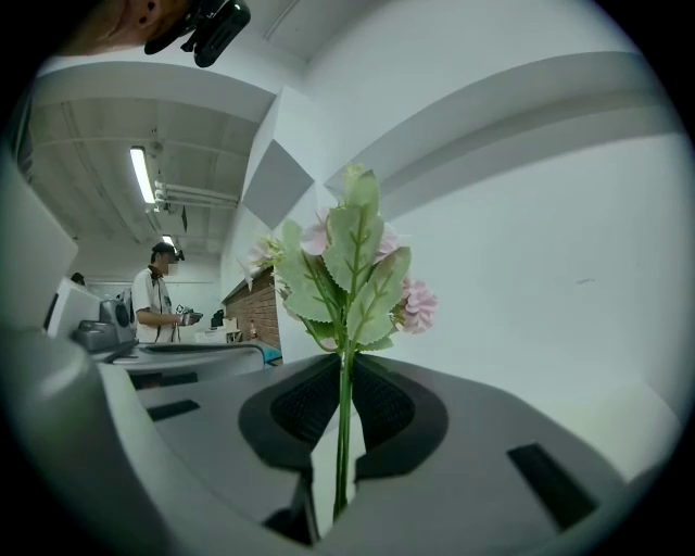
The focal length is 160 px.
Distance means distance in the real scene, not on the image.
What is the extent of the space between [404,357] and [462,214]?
417 mm

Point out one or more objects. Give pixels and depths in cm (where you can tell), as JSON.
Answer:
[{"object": "person", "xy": [158, 299]}, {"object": "blooms", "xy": [345, 266], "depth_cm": 10.3}]

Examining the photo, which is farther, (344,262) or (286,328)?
(286,328)

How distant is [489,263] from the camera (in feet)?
0.966

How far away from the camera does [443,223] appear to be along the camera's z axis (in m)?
0.365

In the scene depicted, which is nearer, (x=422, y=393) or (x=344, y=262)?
(x=422, y=393)

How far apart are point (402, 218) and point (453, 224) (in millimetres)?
145

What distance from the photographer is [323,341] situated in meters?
0.108

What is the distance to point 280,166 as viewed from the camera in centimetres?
45.3

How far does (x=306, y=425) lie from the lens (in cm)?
6.6

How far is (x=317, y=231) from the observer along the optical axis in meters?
0.108

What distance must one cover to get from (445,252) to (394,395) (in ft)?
1.278

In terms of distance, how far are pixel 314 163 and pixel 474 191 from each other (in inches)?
18.51

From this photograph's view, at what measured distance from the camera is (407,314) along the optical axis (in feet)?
0.362

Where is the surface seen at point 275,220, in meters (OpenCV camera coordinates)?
(-0.317, -0.244, 0.662)

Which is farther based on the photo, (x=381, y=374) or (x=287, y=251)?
(x=287, y=251)

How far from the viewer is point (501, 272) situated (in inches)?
10.85

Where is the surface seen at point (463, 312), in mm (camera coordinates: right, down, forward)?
(270, 83, 335)
